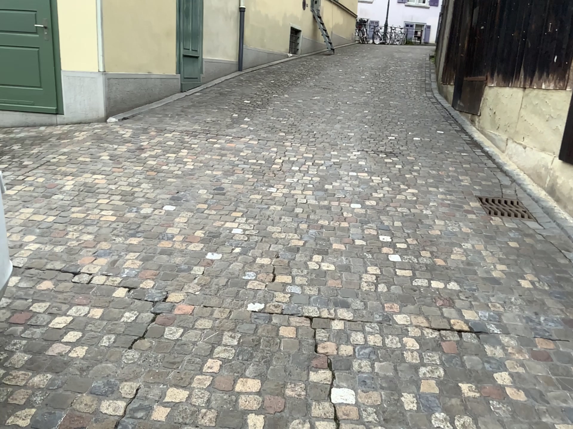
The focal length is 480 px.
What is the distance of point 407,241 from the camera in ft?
11.4

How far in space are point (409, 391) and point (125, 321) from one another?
4.58 feet

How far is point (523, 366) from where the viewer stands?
7.34ft

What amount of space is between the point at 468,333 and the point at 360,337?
22.5 inches

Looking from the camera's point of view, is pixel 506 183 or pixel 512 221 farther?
pixel 506 183

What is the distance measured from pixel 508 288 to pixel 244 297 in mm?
1614

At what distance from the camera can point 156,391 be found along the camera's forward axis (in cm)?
197

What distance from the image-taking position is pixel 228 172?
4.68 metres

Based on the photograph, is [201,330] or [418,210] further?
[418,210]

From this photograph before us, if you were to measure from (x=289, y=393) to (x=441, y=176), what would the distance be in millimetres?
3528

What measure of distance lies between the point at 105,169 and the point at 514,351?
12.3 feet

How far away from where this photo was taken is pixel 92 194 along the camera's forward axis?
3.95m

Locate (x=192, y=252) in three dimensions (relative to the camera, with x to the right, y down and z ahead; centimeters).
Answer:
(-59, 25, 313)

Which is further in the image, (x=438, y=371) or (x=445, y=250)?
(x=445, y=250)

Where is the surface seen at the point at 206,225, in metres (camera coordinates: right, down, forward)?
(-0.57, 0.08, 3.54)

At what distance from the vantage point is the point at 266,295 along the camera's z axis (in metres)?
2.70

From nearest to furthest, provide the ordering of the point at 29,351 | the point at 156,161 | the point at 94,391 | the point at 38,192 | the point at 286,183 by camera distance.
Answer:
the point at 94,391, the point at 29,351, the point at 38,192, the point at 286,183, the point at 156,161

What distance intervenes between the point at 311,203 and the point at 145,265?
63.8 inches

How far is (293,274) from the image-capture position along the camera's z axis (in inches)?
116

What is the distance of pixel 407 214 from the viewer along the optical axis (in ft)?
12.9

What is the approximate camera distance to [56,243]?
3.12 m

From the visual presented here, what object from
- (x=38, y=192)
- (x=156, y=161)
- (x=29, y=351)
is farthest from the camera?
(x=156, y=161)

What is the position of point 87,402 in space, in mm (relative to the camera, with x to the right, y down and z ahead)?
(-769, 742, 1880)
